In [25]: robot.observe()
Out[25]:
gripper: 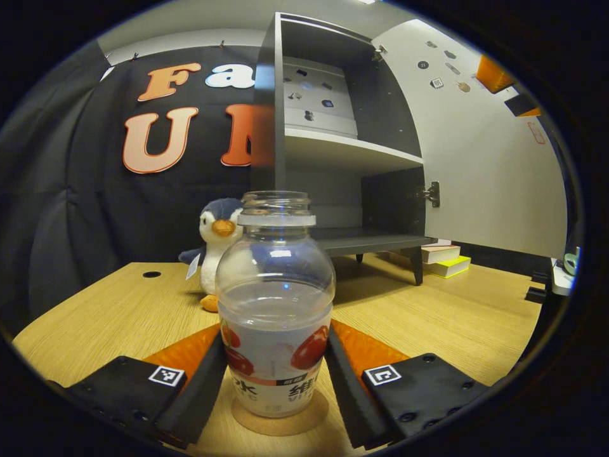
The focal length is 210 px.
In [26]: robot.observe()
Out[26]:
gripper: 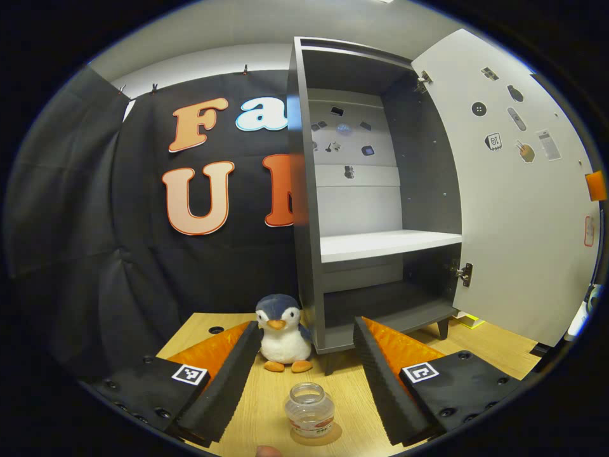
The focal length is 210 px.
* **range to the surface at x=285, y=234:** 750 mm
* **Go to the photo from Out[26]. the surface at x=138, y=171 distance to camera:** 648 mm
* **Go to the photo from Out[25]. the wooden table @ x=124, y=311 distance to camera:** 235 mm
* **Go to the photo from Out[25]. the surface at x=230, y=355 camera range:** 92 mm
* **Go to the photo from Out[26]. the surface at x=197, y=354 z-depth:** 84 mm
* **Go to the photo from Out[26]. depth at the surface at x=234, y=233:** 738 mm
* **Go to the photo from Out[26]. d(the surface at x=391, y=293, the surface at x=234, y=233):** 603 mm
